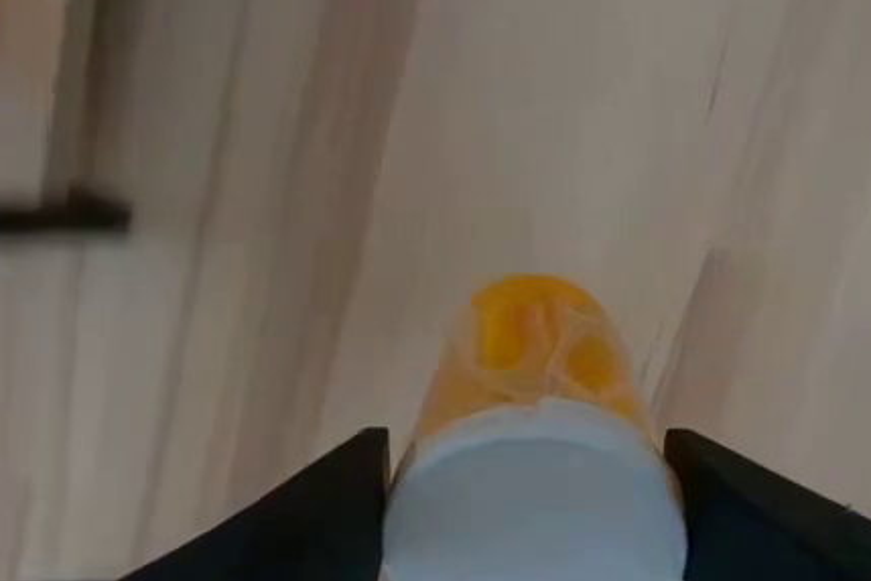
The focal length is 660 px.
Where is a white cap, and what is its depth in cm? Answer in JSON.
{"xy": [537, 535], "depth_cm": 9.4}
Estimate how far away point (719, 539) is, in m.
0.087
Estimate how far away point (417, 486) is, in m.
0.093
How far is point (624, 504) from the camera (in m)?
0.092
